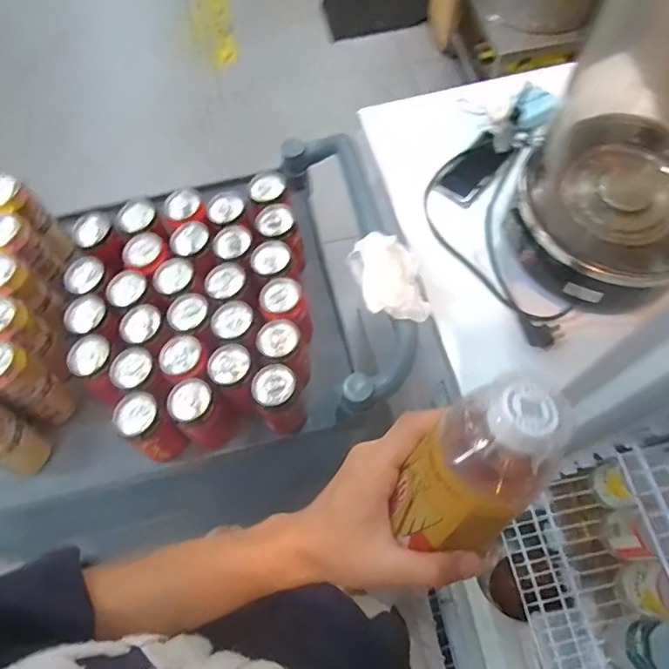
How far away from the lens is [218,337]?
0.717 m

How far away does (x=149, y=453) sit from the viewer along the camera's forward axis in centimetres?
70.2

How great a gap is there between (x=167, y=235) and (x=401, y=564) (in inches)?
24.07

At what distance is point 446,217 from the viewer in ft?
3.104

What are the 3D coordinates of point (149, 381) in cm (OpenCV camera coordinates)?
(-24.2, 6.1, 68.9)

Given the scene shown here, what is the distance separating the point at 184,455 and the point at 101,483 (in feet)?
0.401

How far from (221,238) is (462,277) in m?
0.435

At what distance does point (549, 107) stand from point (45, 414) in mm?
824

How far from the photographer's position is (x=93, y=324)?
0.745 metres

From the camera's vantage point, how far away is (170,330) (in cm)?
72.8

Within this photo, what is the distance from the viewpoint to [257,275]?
74.3 cm

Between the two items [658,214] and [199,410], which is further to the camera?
[658,214]

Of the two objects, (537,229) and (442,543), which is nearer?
(442,543)

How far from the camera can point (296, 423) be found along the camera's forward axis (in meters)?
0.769

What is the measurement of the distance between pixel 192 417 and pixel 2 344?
25.6 cm

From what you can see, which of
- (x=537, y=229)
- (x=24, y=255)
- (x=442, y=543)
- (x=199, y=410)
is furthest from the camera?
(x=537, y=229)

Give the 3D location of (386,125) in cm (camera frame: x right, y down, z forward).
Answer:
(10.1, -40.6, 102.8)

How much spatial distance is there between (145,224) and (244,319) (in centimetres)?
23.1

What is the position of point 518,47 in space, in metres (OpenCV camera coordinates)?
(0.655, -1.020, 1.876)

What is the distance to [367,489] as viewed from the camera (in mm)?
342

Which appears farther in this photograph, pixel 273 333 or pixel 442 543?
pixel 273 333

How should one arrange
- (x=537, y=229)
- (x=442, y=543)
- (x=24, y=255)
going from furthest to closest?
(x=537, y=229), (x=24, y=255), (x=442, y=543)

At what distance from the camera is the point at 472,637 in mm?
1109
